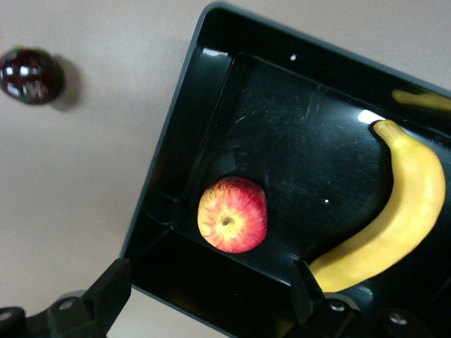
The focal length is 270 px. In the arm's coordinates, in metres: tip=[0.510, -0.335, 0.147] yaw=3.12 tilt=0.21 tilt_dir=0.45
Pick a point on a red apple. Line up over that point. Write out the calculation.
Red apple: at (232, 224)
Going straight down, the gripper lands at: (233, 223)
Offset right in the picture ≈ -0.001 m
Offset up in the picture ≈ -0.001 m
Picture right, in the arm's axes = (cos(yaw), sin(yaw)) = (cos(3.12), sin(3.12)) = (-1.000, 0.022)
Picture up, in the arm's axes = (-sin(yaw), cos(yaw)) = (-0.022, -1.000)
Move = offset right × picture right + offset up × picture up = -0.001 × (-1.000, 0.022) + (-0.001) × (-0.022, -1.000) = (0.001, 0.001) m
New position = tip + move = (0.510, -0.335) + (0.001, 0.001) = (0.511, -0.334) m
Distance to move = √(0.001² + 0.001²) = 0.001 m
Lined up to begin with (within 0.02 m)? 0.001 < 0.02, so yes
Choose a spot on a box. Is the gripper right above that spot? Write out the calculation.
Box: at (170, 141)
Going straight down, the gripper lands at: (233, 223)
Offset right in the picture ≈ -0.047 m
Offset up in the picture ≈ 0.076 m
Picture right, in the arm's axes = (cos(yaw), sin(yaw)) = (cos(3.12), sin(3.12)) = (-1.000, 0.022)
Picture up, in the arm's axes = (-sin(yaw), cos(yaw)) = (-0.022, -1.000)
Move = offset right × picture right + offset up × picture up = -0.047 × (-1.000, 0.022) + 0.076 × (-0.022, -1.000) = (0.045, -0.077) m
New position = tip + move = (0.510, -0.335) + (0.045, -0.077) = (0.555, -0.412) m
Distance to move = √(0.045² + (-0.077)²) = 0.089 m
Lined up (within 0.02 m)? 0.089 ≥ 0.02, so no
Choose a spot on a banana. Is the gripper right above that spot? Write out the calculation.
Banana: at (402, 225)
Going straight down, the gripper lands at: (233, 223)
Offset right in the picture ≈ 0.150 m
Offset up in the picture ≈ -0.003 m
Picture right, in the arm's axes = (cos(yaw), sin(yaw)) = (cos(3.12), sin(3.12)) = (-1.000, 0.022)
Picture up, in the arm's axes = (-sin(yaw), cos(yaw)) = (-0.022, -1.000)
Move = offset right × picture right + offset up × picture up = 0.150 × (-1.000, 0.022) + (-0.003) × (-0.022, -1.000) = (-0.150, 0.006) m
New position = tip + move = (0.510, -0.335) + (-0.150, 0.006) = (0.360, -0.329) m
Distance to move = √((-0.150)² + 0.006²) = 0.150 m
Lined up (within 0.02 m)? 0.150 ≥ 0.02, so no
